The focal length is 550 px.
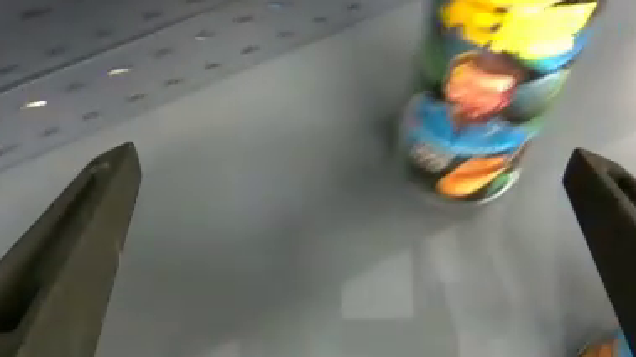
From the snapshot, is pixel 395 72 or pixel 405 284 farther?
pixel 395 72

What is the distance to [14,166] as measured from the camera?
1.062 feet

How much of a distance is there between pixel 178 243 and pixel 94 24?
0.415ft

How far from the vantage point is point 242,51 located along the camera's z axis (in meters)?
0.350

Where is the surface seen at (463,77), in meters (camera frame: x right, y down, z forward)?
(0.059, -0.040, 0.219)

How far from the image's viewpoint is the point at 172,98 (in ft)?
1.132

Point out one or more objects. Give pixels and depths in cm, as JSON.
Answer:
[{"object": "green can", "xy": [497, 64], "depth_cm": 20.6}]

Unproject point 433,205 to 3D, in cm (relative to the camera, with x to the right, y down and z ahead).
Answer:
(6.3, 1.5, 29.5)

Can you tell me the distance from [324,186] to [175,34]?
125 millimetres

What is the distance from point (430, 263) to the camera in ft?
0.905

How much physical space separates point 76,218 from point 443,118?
7.00 inches

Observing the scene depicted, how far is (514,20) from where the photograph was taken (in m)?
0.189

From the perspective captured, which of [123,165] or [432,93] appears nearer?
[123,165]

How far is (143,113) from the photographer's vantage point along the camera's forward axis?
1.124ft

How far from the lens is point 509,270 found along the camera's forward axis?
0.271 meters

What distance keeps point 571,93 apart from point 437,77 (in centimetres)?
14.5

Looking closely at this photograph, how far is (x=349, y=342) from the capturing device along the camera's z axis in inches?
10.04
